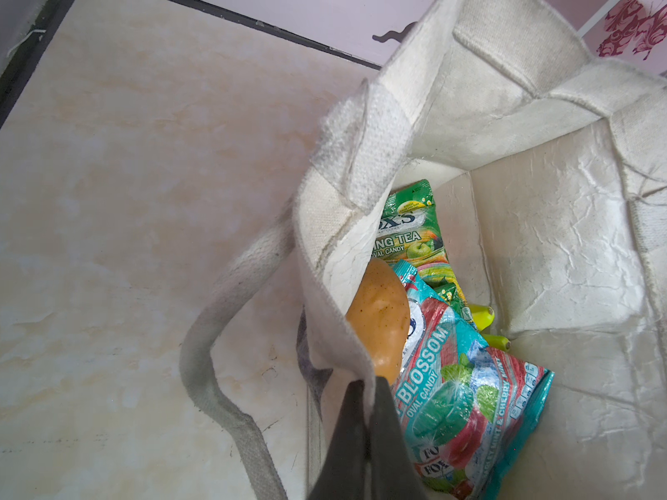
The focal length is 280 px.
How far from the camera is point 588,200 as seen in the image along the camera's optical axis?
180 mm

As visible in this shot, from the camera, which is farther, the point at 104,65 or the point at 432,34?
the point at 104,65

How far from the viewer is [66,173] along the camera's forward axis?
0.322m

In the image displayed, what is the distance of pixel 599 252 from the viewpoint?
18.2 centimetres

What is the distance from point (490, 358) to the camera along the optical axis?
0.210 meters

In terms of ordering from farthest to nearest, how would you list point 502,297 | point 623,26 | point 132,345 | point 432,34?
point 623,26 > point 132,345 > point 502,297 > point 432,34

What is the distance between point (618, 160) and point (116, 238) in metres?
0.433

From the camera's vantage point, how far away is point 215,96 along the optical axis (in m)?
0.396

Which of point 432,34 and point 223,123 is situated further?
point 223,123

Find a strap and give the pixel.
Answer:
[197,353]

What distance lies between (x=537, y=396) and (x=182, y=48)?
0.558 m

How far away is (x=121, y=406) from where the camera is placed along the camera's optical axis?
274mm

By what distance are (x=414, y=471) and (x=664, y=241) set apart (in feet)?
0.722

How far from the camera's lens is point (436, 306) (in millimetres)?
224

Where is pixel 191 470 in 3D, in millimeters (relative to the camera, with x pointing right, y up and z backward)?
(-123, -181, -271)

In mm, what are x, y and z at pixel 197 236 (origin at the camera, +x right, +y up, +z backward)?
(-150, 16, -333)

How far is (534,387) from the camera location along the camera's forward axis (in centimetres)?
20.6

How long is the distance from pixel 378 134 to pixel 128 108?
1.280ft
